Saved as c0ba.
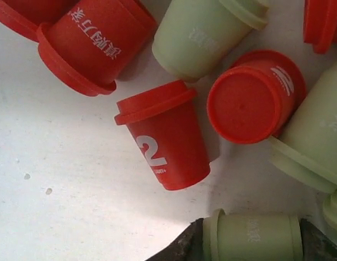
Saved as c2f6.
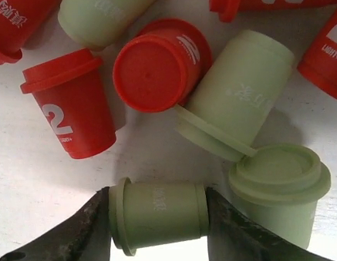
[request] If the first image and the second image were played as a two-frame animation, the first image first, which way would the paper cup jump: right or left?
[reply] left
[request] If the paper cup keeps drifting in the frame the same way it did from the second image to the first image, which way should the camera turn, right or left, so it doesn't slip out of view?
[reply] right
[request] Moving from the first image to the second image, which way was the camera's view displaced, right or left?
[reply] right
